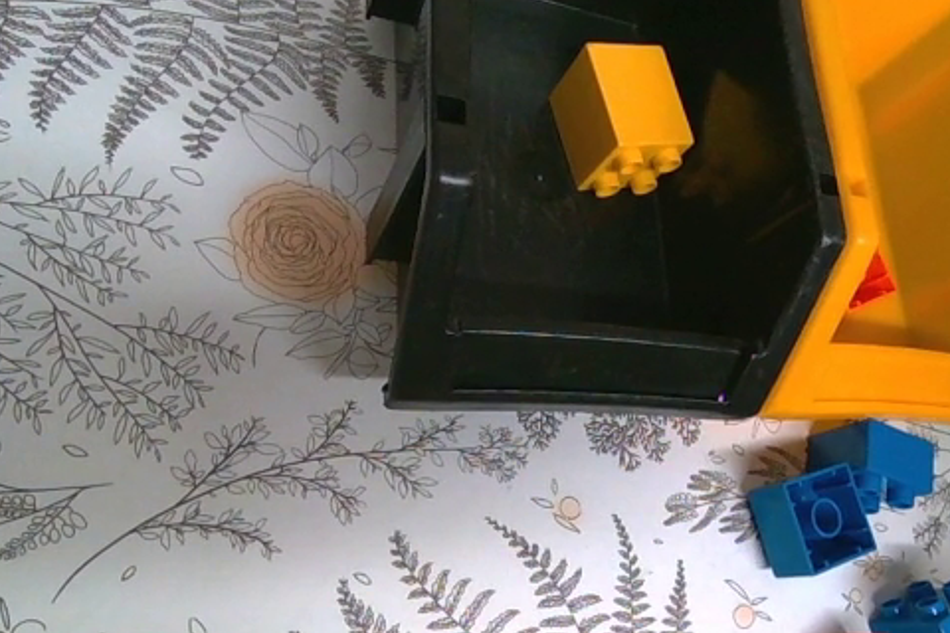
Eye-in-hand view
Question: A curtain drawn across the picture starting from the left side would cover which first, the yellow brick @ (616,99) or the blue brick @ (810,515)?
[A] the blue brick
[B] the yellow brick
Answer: B

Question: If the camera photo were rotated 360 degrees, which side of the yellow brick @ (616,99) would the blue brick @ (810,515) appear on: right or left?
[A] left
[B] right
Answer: B

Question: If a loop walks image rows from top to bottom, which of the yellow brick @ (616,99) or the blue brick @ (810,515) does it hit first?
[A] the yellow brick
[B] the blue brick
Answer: A

